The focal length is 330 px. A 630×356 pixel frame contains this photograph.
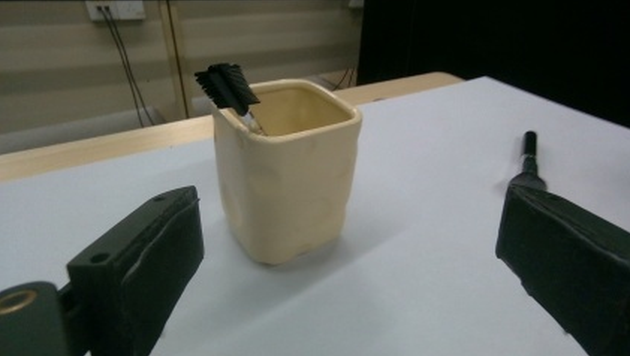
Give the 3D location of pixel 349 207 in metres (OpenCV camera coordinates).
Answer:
(0.032, 0.027, 0.301)

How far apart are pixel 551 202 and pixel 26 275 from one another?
296mm

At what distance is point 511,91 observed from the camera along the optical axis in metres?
0.58

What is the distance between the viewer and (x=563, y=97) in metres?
0.94

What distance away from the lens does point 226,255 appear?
0.25m

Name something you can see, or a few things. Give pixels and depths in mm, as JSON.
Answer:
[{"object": "cup", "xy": [288, 174], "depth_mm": 188}]

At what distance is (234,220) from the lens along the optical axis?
0.793 ft

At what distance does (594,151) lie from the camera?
0.42 metres

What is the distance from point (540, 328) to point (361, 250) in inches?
5.12

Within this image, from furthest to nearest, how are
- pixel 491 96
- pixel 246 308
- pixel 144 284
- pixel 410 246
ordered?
pixel 491 96 → pixel 410 246 → pixel 246 308 → pixel 144 284

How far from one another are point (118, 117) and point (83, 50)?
0.891ft

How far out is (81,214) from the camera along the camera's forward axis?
0.27 metres

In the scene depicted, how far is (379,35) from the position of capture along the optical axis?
1371 millimetres

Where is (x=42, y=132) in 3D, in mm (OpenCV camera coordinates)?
(-978, -164, 1161)

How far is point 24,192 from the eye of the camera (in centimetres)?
28.3

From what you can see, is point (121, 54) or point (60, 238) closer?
point (60, 238)

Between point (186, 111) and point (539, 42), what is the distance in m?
1.35

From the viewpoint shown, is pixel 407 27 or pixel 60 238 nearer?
pixel 60 238
